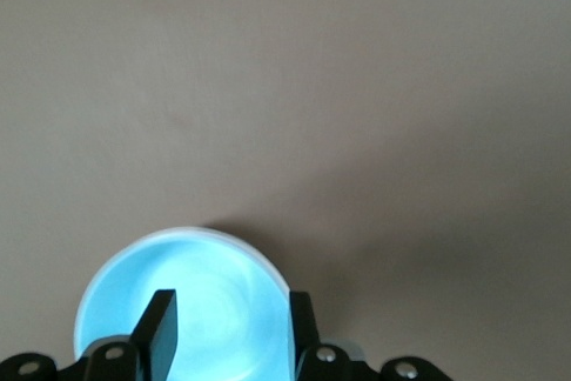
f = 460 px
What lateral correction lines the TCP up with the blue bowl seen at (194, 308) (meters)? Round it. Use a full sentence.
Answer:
To line the gripper up with the blue bowl seen at (194, 308), it needs to move 0.03 meters left.
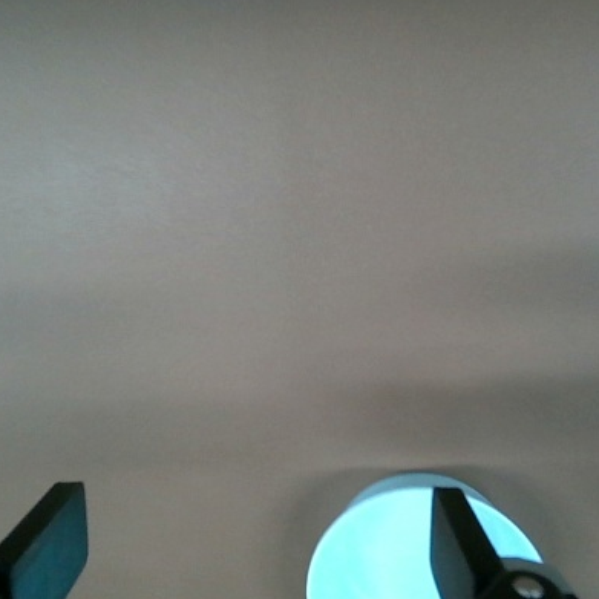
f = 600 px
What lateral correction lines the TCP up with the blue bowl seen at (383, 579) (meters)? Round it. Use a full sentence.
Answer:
To line the gripper up with the blue bowl seen at (383, 579), it needs to move 0.06 meters right.
